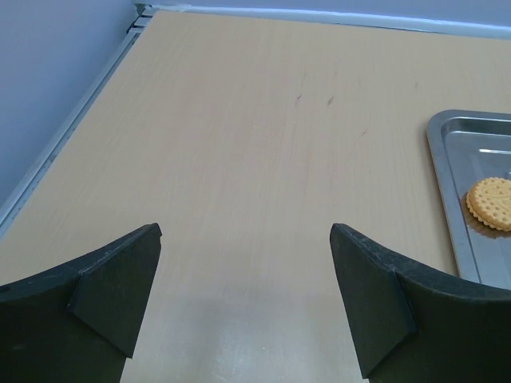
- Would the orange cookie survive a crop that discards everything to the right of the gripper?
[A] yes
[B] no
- [B]
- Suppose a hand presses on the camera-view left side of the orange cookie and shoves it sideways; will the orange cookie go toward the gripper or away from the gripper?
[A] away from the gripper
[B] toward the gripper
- [A]
